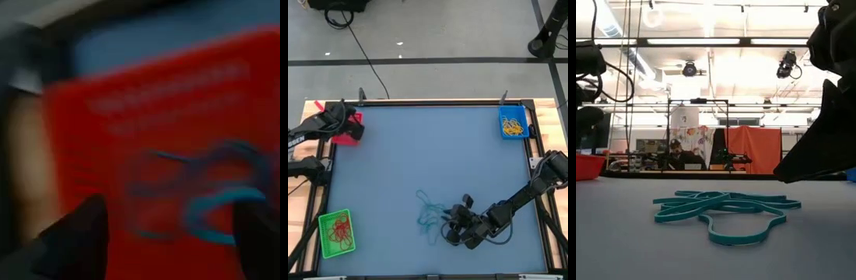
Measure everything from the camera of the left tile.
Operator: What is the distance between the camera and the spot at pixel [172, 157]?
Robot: 7.9 inches
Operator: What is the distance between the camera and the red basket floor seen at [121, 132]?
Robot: 7.8 inches
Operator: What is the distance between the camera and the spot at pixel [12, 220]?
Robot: 8.3 inches
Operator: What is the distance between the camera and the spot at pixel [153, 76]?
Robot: 6.2 inches
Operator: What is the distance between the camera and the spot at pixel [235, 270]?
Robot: 6.9 inches
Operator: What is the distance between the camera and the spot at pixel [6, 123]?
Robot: 9.3 inches
